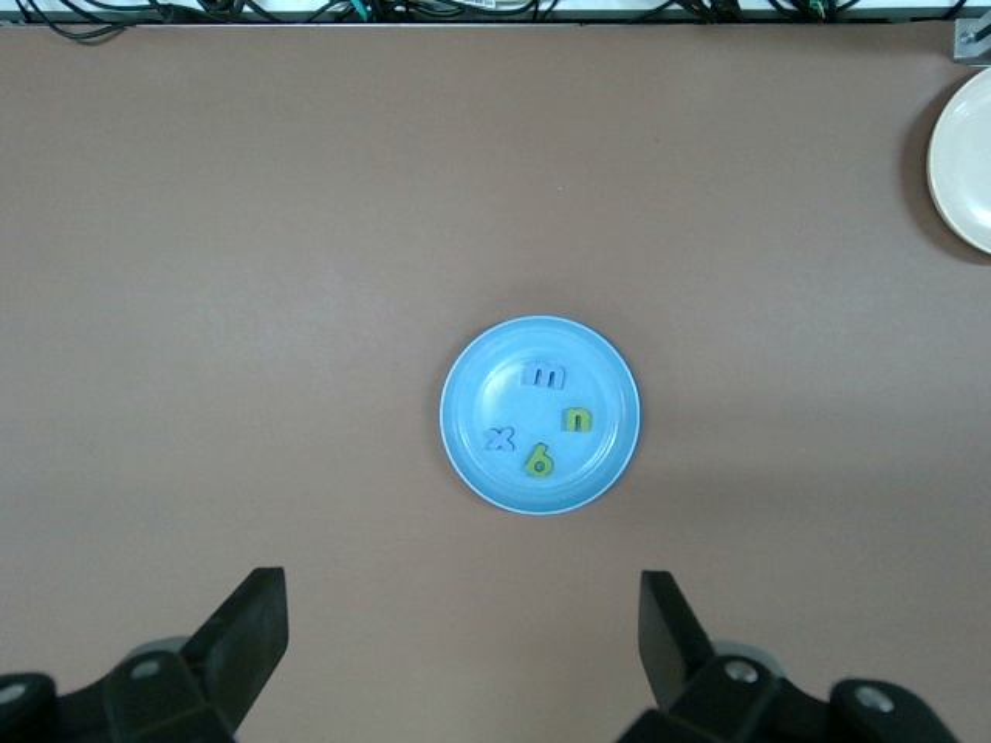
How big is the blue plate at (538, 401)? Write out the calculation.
Actual span ≈ 20.0 cm
Edges: (539, 316), (539, 514)
Span in the image = 514 − 316 = 198 px
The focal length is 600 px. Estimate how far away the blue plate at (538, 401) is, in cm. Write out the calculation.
Distance from the camera = focal length × actual span ÷ span in the image = 600 × 20.0 ÷ 198 = 60.6 cm
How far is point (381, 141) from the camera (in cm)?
62.2
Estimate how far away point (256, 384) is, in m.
0.629
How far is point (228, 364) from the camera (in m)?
0.628
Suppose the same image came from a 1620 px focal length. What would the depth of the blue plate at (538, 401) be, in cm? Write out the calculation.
Distance from the camera = focal length × actual span ÷ span in the image = 1620 × 20.0 ÷ 198 = 163.6 cm
